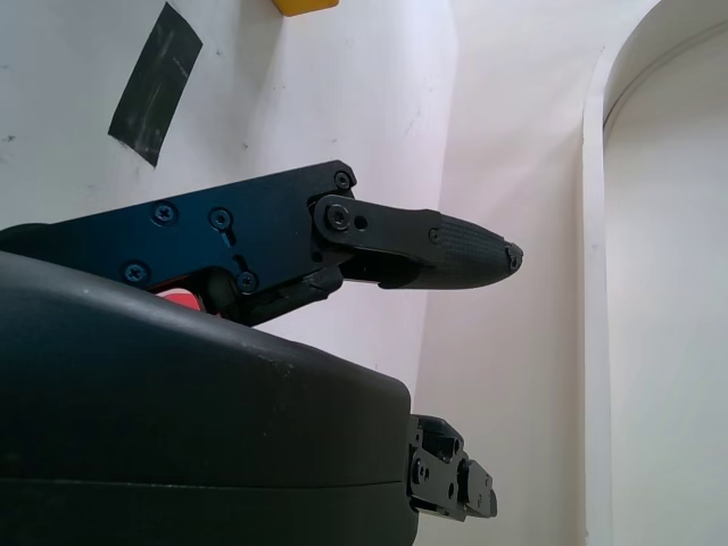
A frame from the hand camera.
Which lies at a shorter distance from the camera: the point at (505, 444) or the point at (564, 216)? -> point at (505, 444)
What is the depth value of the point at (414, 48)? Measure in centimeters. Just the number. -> 60.5
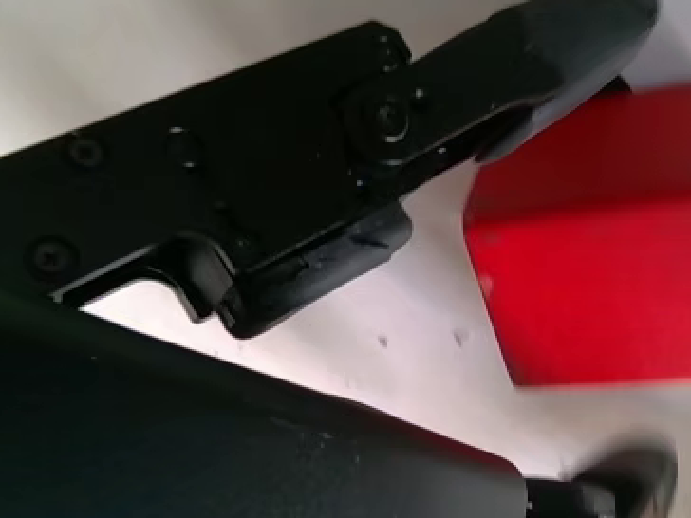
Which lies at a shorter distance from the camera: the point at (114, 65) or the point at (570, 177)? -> point at (570, 177)
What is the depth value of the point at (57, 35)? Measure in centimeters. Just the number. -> 20.3
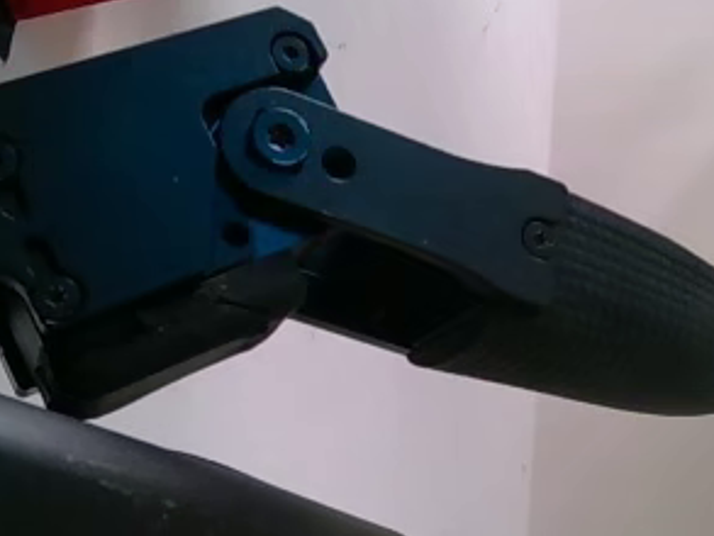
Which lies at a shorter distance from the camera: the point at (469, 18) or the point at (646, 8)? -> point at (469, 18)
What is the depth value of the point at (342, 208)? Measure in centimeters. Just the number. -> 9.2
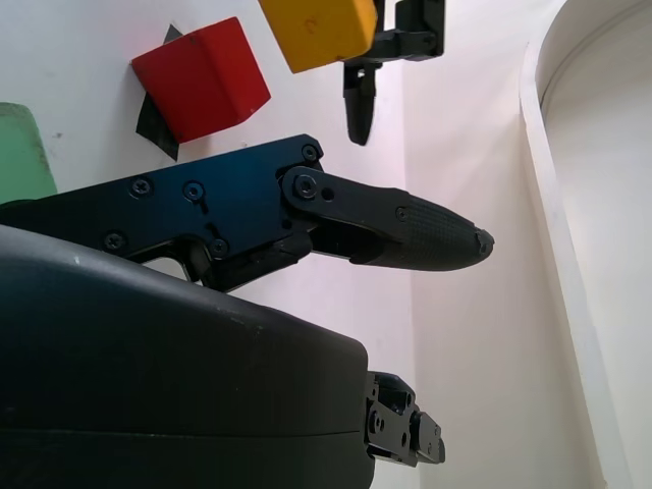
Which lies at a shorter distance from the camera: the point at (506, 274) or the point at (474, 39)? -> point at (506, 274)
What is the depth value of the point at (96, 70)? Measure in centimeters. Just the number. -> 18.8
